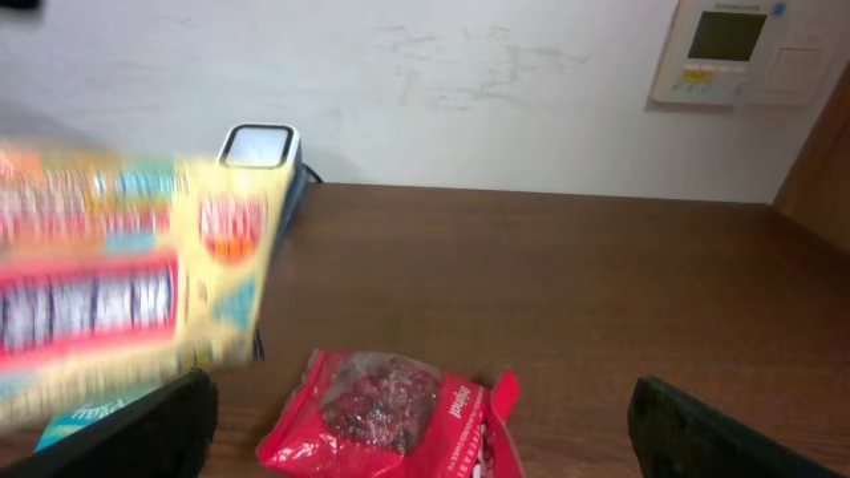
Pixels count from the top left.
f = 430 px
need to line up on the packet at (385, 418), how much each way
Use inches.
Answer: left: 0.8 inches; down: 4.9 inches
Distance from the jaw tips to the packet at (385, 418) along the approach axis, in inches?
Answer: 4.3 inches
